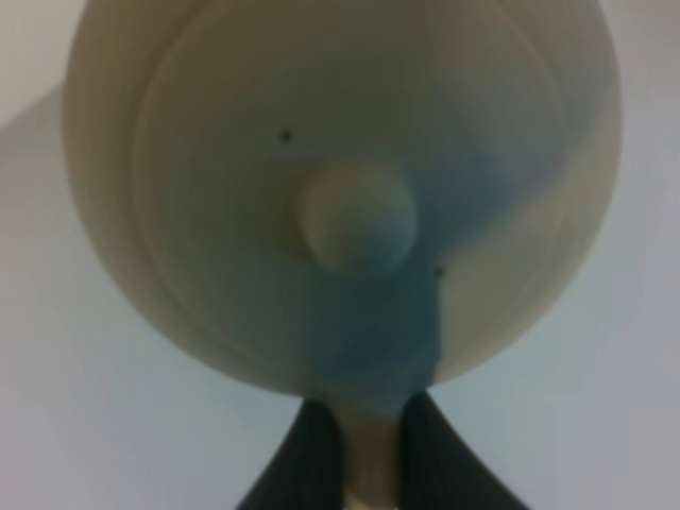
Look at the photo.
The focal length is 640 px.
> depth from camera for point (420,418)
~4.0in
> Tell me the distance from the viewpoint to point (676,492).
~7.6in
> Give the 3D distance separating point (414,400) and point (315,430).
~0.8in
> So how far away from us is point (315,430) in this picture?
~3.9in
